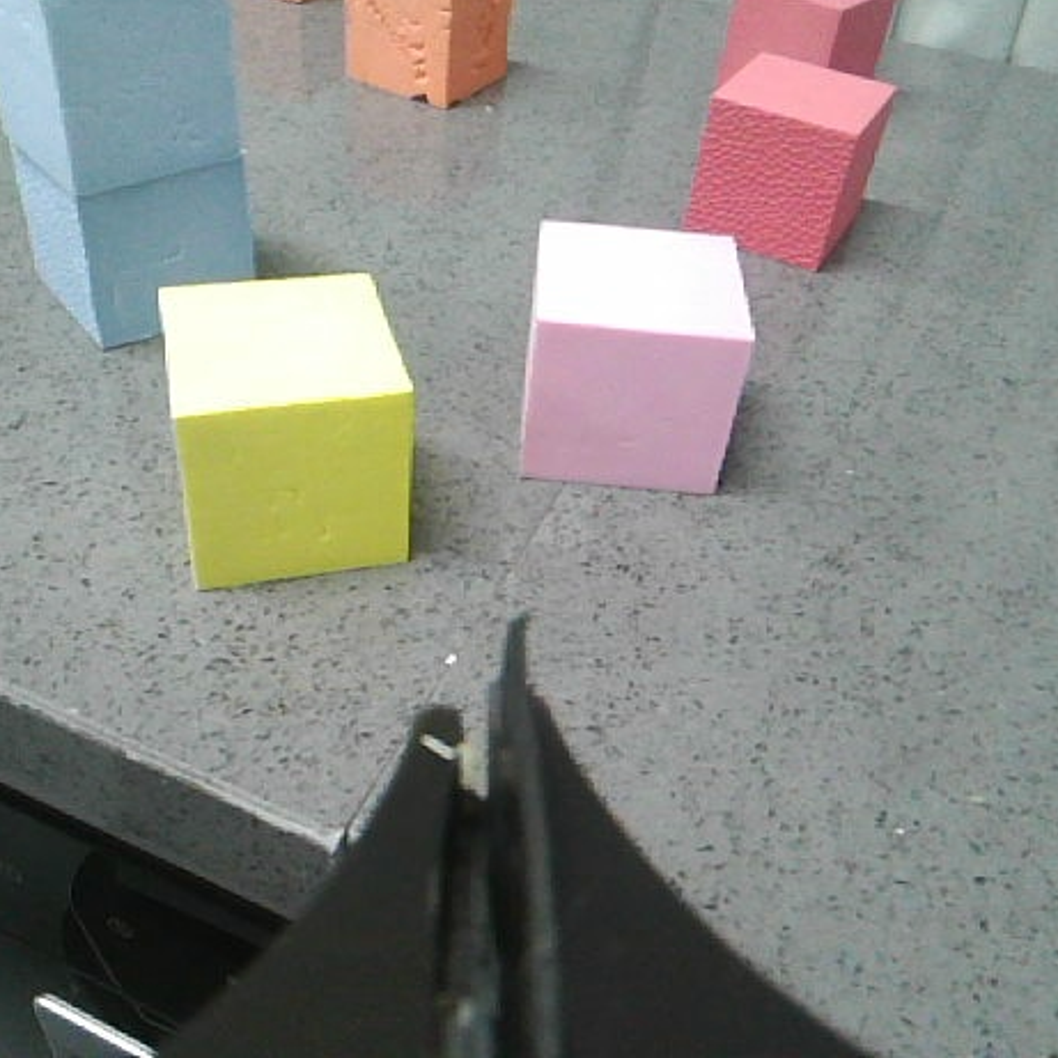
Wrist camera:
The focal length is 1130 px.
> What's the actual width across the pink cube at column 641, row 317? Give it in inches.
2.5
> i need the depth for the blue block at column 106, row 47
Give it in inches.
13.2
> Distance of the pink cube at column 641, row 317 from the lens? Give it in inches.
12.8
